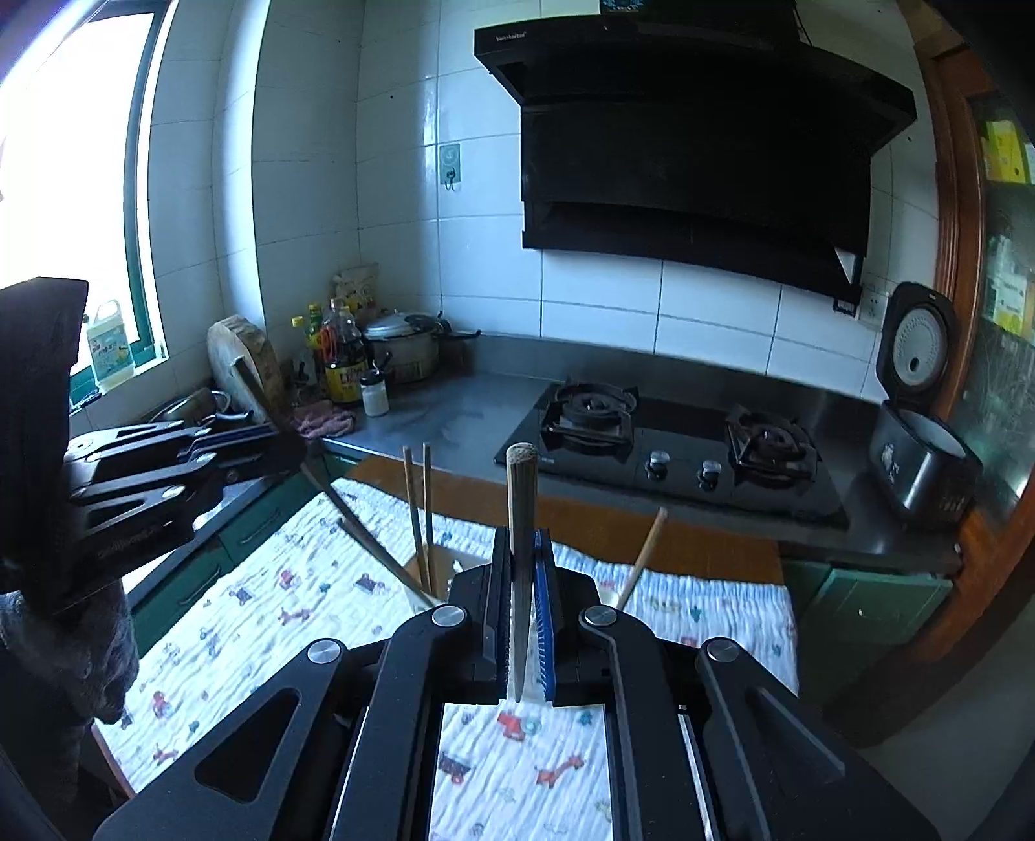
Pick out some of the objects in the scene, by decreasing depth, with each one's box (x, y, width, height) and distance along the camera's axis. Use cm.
metal cooking pot: [363, 312, 76, 72], 107.3 cm
sauce bottle: [320, 298, 49, 106], 95.9 cm
round wooden cutting board: [207, 315, 80, 107], 78.6 cm
black gas stove: [495, 383, 353, 144], 76.1 cm
patterned white cloth: [101, 479, 696, 362], 28.7 cm

